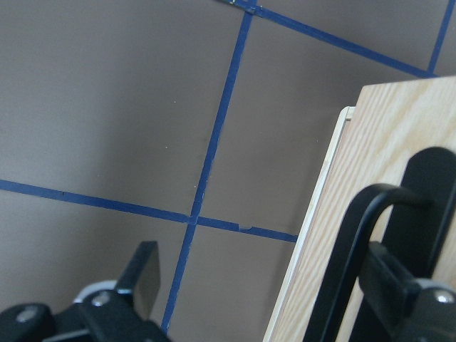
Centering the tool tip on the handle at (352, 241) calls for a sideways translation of 37 mm to the right.
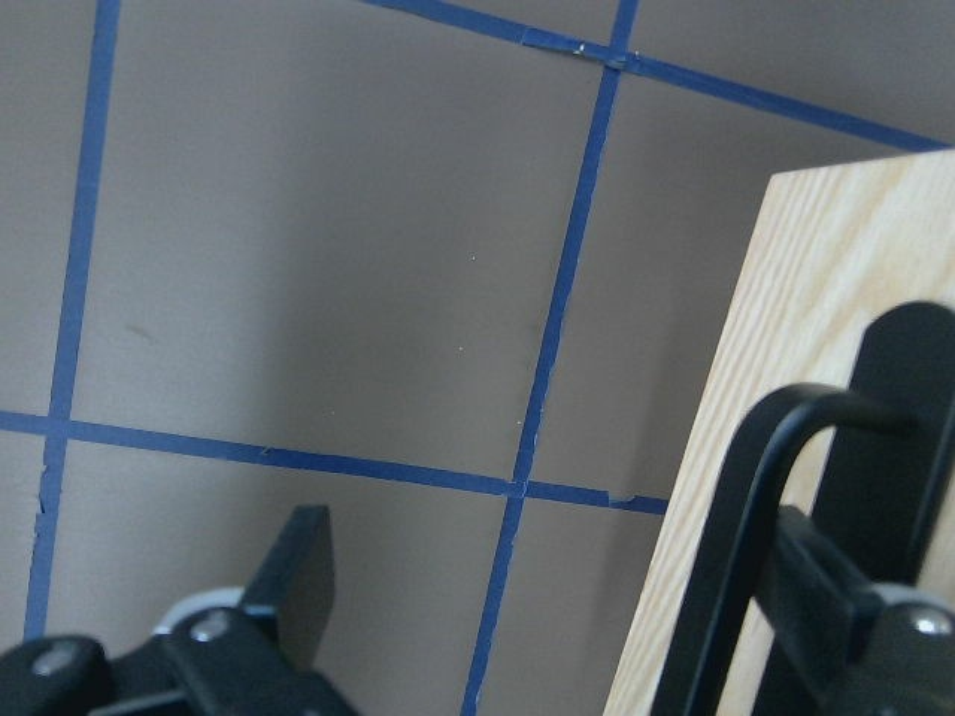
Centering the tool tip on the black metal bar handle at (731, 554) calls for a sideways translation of 34 mm to the right.
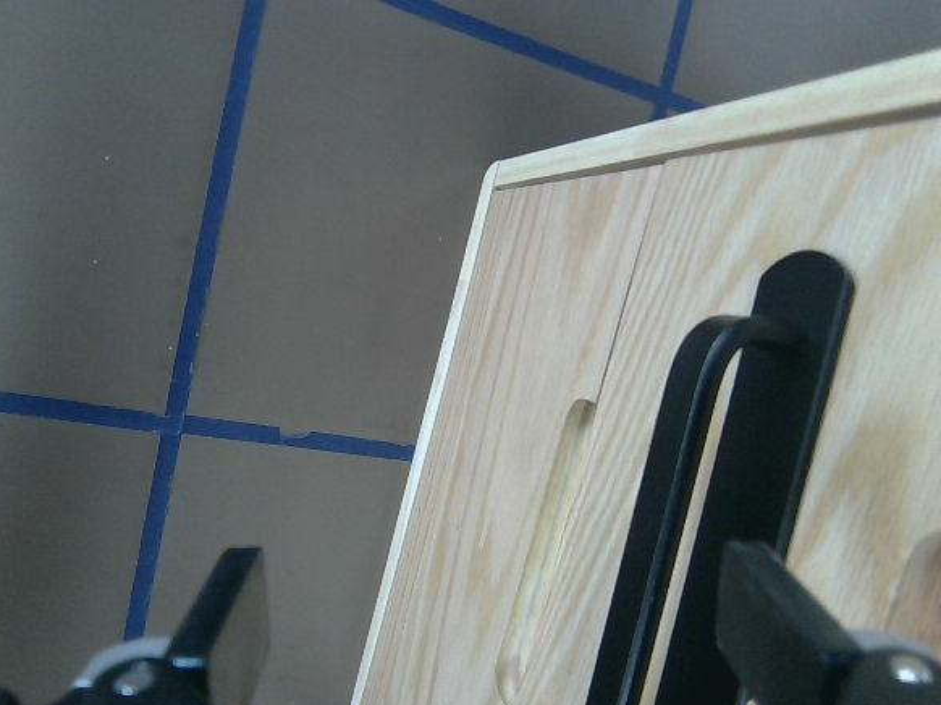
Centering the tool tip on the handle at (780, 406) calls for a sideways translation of 74 mm to the right.
